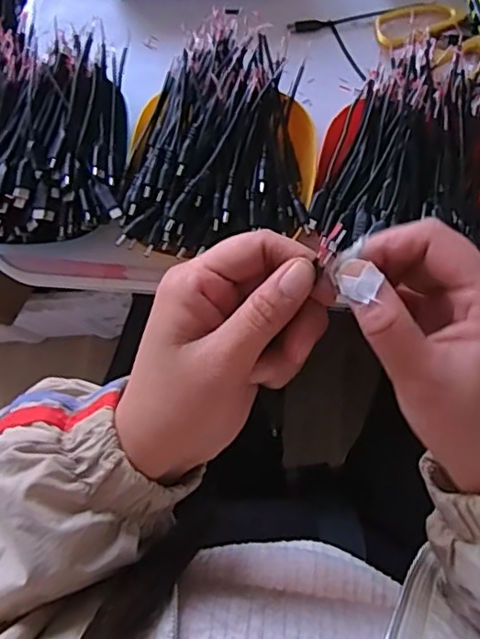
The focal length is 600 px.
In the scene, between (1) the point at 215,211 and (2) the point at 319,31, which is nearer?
(1) the point at 215,211

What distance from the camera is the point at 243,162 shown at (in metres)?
0.41

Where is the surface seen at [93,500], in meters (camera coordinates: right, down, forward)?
(-0.064, 0.078, 0.283)

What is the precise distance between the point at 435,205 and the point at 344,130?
0.286 feet

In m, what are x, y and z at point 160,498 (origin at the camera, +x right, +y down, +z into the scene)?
(-0.035, 0.080, 0.289)

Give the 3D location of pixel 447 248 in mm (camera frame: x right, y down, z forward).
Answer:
(88, -30, 244)

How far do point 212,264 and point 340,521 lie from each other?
0.840ft

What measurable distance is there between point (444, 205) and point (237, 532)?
256 mm

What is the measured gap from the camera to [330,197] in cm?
41.0

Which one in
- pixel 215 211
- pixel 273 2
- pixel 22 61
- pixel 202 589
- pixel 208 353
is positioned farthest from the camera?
pixel 273 2

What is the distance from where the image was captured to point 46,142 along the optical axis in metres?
0.42

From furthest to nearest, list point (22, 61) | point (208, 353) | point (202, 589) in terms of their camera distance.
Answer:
point (22, 61) → point (202, 589) → point (208, 353)

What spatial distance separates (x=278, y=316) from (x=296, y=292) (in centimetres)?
1.3

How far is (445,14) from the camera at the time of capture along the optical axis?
45.8 centimetres

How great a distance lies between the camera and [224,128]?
1.336 ft

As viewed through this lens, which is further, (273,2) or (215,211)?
(273,2)

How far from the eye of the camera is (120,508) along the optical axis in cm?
28.7

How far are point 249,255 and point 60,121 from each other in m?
0.23

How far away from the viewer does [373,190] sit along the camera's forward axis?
39.9 cm

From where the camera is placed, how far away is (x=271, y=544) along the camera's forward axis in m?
0.39

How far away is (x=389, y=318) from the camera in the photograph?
0.794 feet

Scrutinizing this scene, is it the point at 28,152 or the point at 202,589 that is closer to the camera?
the point at 202,589

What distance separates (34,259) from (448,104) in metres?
0.32
